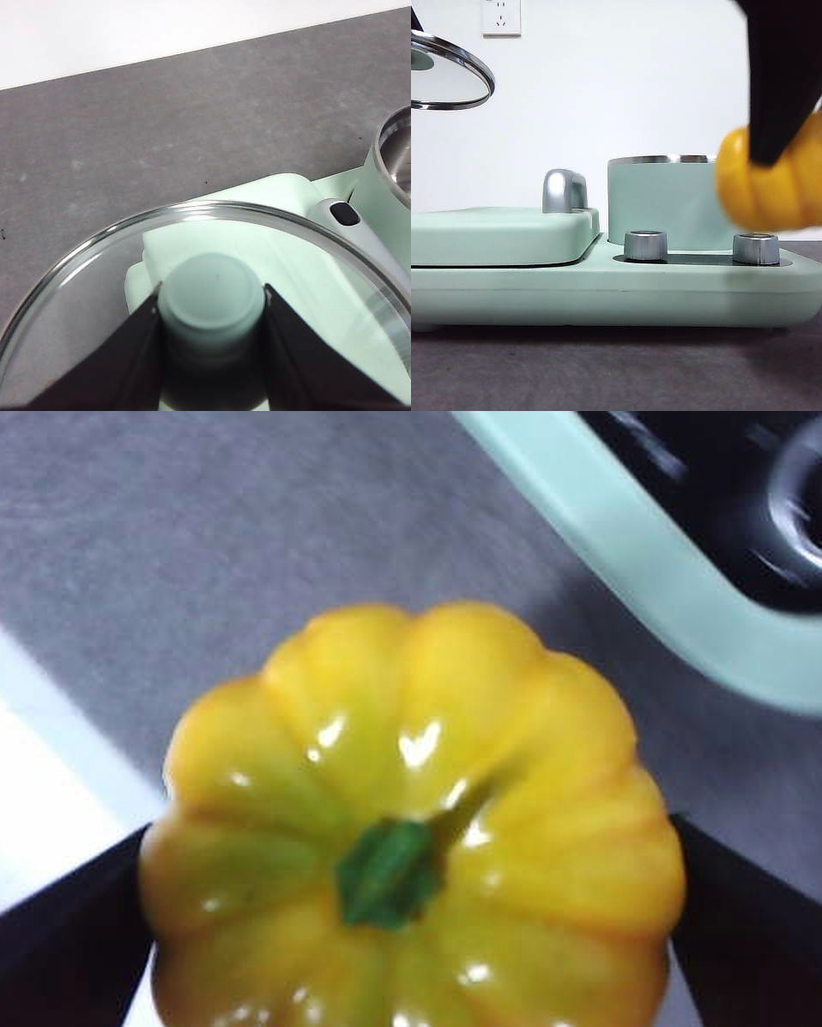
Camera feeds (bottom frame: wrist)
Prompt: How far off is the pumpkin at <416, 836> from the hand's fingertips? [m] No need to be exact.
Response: 0.03 meters.

